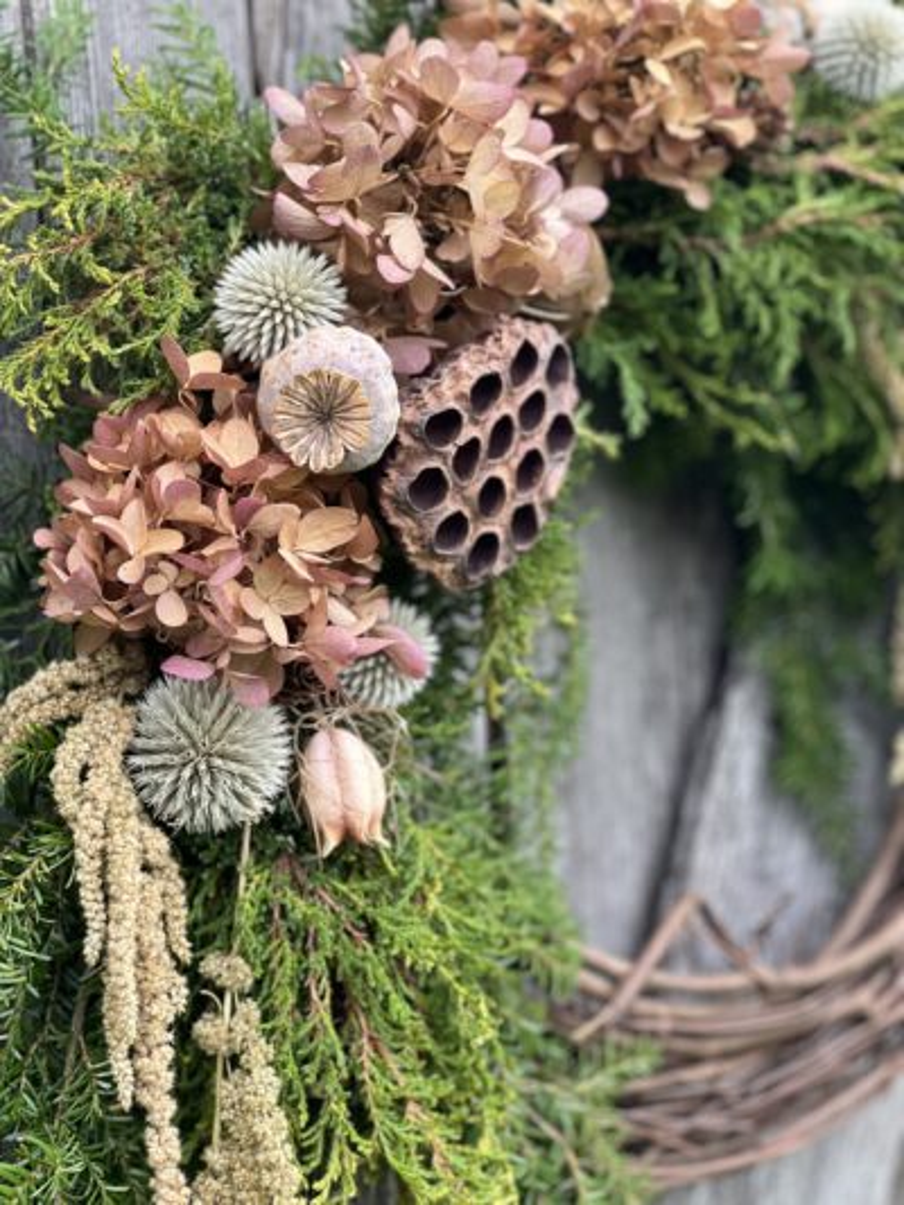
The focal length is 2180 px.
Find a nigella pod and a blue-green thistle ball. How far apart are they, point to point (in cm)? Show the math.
Nigella pod: at (342, 790), depth: about 58.5 cm
Blue-green thistle ball: at (206, 756), depth: about 57.0 cm
Gap across the image: about 3.6 cm
Depth gap = 58.5 - 57.0 = 1.5 cm
Distance = sqrt(gap across the image^2 + depth gap^2) = sqrt(3.6^2 + 1.5^2) = 3.9 cm
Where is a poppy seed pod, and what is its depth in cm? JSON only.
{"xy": [331, 401], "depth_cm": 56.6}
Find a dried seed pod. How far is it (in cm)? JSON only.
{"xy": [482, 453], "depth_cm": 59.7}
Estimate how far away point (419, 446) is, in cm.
58.5
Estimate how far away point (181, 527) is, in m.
0.566
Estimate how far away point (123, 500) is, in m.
0.563
